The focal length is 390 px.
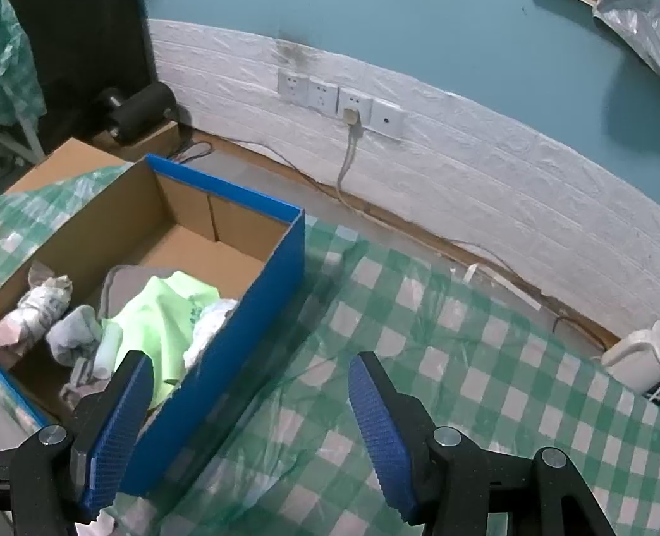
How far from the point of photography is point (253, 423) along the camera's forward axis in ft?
1.12

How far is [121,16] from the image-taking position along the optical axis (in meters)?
0.84

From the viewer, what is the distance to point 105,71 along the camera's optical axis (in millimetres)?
902

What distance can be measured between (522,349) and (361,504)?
258 mm

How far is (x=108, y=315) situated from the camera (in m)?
0.38

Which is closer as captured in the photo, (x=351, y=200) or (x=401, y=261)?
(x=401, y=261)

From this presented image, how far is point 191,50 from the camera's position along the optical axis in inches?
37.38

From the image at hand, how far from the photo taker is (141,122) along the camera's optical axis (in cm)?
99.3

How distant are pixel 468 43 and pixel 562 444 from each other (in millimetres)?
668

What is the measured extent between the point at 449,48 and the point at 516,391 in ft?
2.00

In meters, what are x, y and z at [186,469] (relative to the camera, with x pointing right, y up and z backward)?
(-0.125, -0.190, -0.310)

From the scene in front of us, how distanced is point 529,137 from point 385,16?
371 millimetres

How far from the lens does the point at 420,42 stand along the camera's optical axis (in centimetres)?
67.0

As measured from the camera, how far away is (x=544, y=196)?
75.5cm

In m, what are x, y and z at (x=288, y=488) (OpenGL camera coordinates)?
(-0.030, -0.204, -0.319)

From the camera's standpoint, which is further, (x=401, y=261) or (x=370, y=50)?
(x=370, y=50)

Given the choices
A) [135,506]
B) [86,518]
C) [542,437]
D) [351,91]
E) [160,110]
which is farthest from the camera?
[160,110]

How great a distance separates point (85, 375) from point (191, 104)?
41.23 inches

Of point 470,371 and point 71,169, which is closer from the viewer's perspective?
point 470,371

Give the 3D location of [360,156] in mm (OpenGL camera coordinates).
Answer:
(83, 278, -956)

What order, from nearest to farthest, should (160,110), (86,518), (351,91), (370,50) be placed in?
(86,518) → (370,50) → (351,91) → (160,110)

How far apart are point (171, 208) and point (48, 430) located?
0.46m

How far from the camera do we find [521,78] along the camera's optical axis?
0.61 metres
